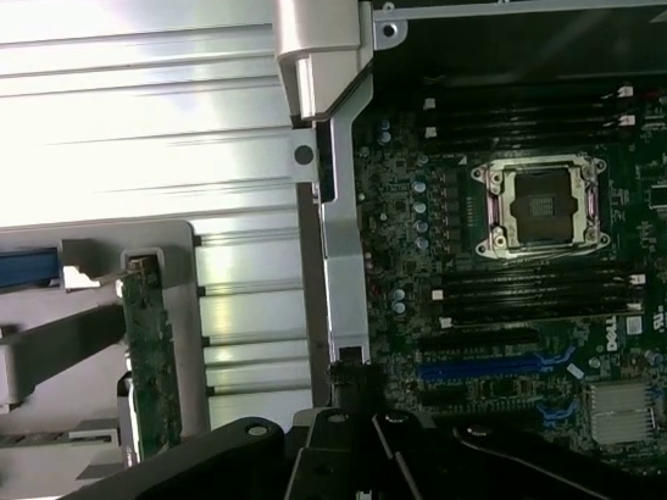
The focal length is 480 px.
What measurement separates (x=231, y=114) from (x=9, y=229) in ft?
0.646

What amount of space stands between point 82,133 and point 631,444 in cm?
48.5

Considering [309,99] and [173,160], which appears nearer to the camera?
[309,99]

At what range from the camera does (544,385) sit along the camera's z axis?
36.5cm

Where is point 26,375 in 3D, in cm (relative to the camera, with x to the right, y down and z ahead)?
(-15.5, 6.3, 24.0)

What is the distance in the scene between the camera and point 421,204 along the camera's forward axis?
1.145 feet

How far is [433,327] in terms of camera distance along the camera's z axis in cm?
35.9

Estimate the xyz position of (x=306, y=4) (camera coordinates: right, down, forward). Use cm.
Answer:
(-1.1, -10.5, 20.3)

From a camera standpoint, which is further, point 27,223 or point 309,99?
point 27,223

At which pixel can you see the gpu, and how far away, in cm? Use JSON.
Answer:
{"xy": [149, 360], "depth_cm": 31.2}

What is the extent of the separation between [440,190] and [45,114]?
1.015 feet

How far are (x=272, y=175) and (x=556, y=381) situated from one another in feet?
0.877

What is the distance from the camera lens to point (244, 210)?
1.216 ft

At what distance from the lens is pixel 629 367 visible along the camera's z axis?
365 millimetres

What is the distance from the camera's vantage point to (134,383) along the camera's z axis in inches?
11.53

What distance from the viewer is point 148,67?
0.365m

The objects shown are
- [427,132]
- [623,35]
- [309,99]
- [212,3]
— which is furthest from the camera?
[212,3]

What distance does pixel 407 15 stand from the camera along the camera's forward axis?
0.674 feet
